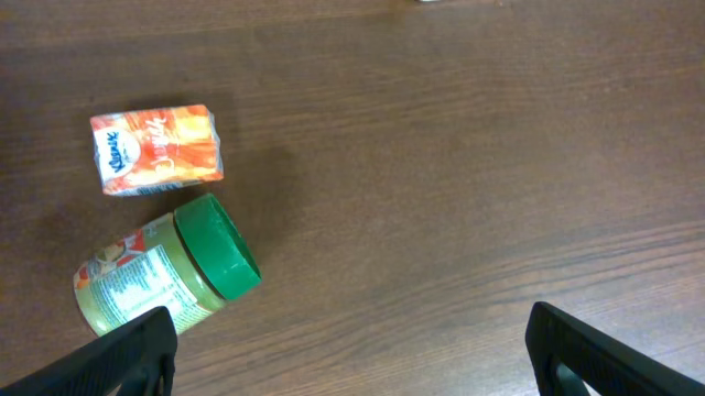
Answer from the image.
1. Would the orange Kleenex pack make it through a 2 cm-wide passage? Write 1 for yes and 0 for no.
0
2. What's the physical length of the orange Kleenex pack? Roughly is fine.
around 8 cm
3. How far is the green-lidded plastic jar from where the picture was taken? Roughly is fine.
Maybe 19 cm.
4. Measure how far the white label at (143,286) and the orange Kleenex pack at (158,144) are from each other. Roughly is fine.
Straight line: 10 cm.
